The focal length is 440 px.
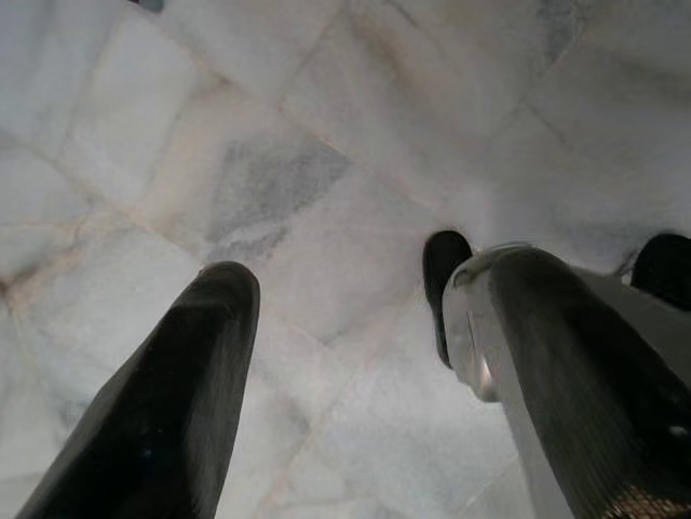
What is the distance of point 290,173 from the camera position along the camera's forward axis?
2.061 feet

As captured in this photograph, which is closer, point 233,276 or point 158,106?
point 233,276

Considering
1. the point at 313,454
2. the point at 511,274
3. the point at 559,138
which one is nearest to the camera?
the point at 511,274

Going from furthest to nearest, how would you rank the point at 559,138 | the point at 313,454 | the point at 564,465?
the point at 313,454, the point at 559,138, the point at 564,465

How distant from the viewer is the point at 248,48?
2.049 feet

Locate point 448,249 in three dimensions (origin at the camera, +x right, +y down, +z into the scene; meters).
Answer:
(0.131, -0.016, 0.583)

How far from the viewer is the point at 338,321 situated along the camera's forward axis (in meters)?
0.640

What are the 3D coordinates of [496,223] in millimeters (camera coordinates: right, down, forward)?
(201, -52, 601)

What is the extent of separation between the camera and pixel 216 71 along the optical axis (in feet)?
2.077

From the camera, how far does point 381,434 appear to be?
0.647 m

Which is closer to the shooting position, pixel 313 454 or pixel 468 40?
pixel 468 40

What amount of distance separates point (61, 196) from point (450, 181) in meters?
0.590

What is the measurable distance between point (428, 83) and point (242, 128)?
0.269 m

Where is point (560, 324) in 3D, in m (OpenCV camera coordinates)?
(0.036, 0.011, 0.074)

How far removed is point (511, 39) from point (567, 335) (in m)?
0.622

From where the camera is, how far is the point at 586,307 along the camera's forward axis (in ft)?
0.240

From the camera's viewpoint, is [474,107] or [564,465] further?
[474,107]

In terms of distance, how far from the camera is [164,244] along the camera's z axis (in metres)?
0.661

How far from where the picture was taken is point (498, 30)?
22.93 inches

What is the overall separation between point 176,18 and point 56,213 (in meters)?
0.348

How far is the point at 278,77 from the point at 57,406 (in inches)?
24.73

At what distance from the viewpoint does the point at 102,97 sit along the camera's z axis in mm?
657

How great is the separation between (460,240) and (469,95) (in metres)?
0.197
